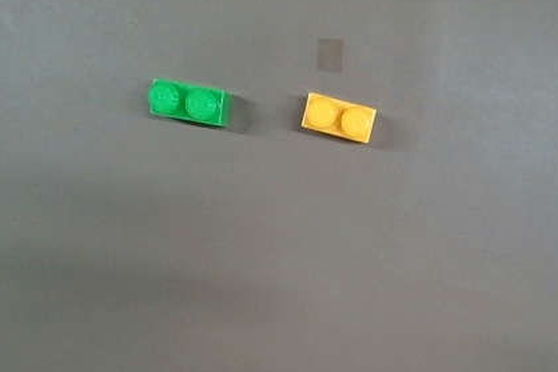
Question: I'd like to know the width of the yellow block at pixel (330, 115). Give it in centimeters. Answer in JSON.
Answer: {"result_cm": 3.1}

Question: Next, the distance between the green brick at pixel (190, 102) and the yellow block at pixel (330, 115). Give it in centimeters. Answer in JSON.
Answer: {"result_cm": 12.0}

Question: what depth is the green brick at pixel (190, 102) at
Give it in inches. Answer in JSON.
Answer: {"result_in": 17.3}

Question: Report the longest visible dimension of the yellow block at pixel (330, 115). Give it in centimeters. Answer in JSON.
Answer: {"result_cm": 5.9}

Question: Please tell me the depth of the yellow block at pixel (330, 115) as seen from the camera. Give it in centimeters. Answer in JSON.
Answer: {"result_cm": 44.8}

